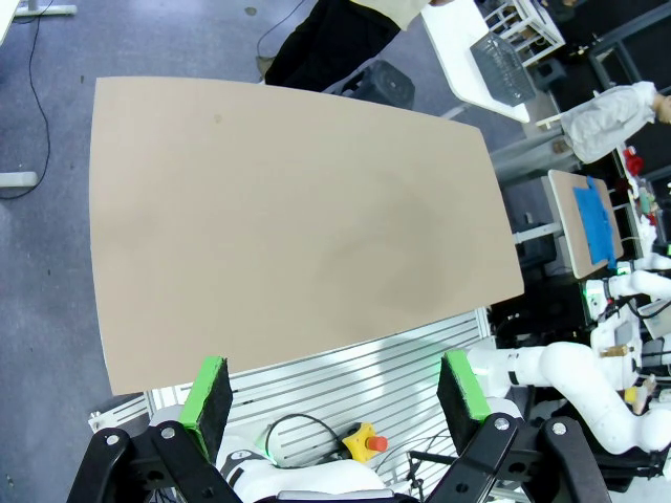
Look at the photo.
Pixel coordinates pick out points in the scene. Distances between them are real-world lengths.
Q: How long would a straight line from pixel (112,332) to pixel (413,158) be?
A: about 836 mm
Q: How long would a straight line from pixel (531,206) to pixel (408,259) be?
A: about 2735 mm
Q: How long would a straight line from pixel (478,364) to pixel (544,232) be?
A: about 1200 mm
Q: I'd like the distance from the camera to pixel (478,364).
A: about 1078 mm
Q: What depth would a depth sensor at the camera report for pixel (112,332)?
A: about 534 mm
